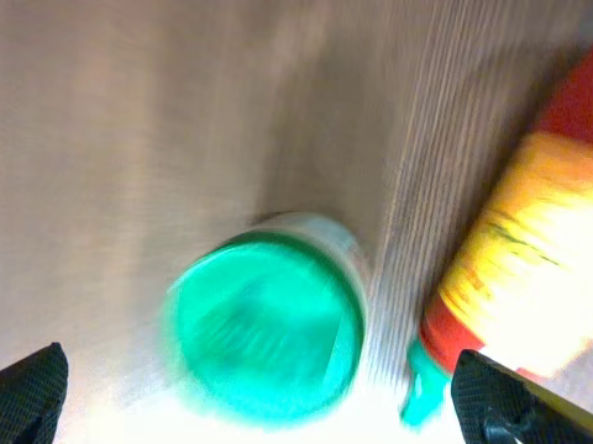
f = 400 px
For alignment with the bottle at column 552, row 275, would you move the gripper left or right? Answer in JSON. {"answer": "right"}
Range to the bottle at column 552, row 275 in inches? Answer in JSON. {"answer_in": 5.2}
